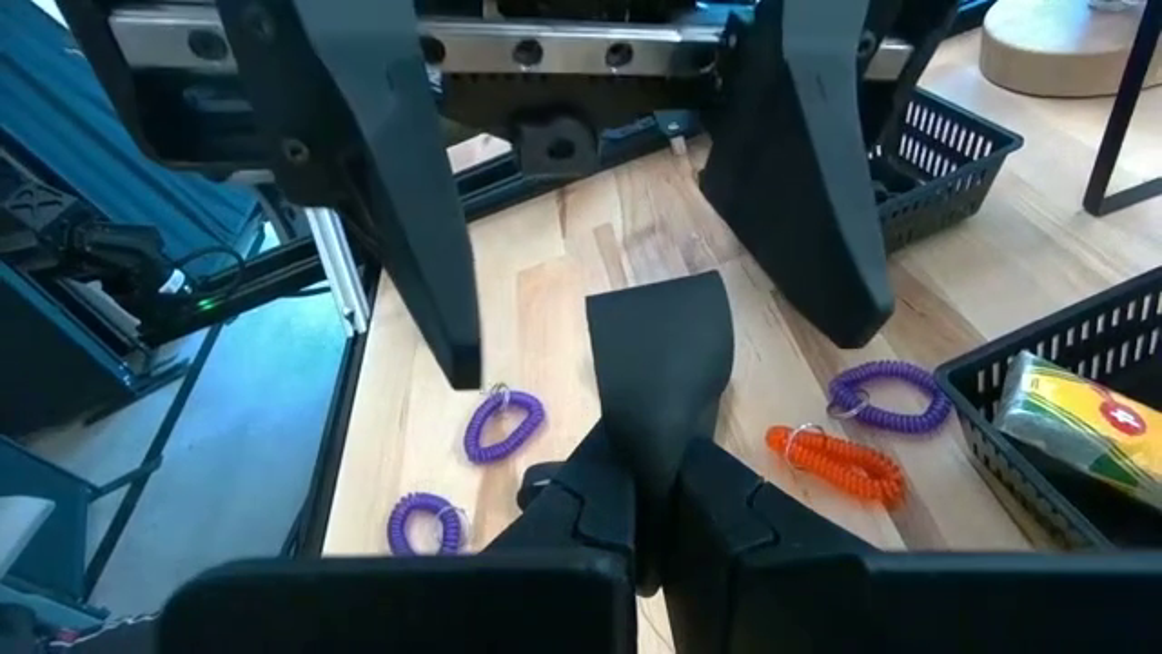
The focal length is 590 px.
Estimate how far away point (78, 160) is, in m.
2.07
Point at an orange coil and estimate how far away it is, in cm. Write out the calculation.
Location: (836, 462)
Opposite edges: (827, 484), (846, 440)
Span in the image = √((846 - 827)² + (484 - 440)²) = 48 px
Actual span ≈ 2.3 cm
Depth = focal length × actual span / span in the image = 590 × 2.3 / 48 = 28.3 cm
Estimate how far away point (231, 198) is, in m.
2.44
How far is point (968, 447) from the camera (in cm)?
27.5
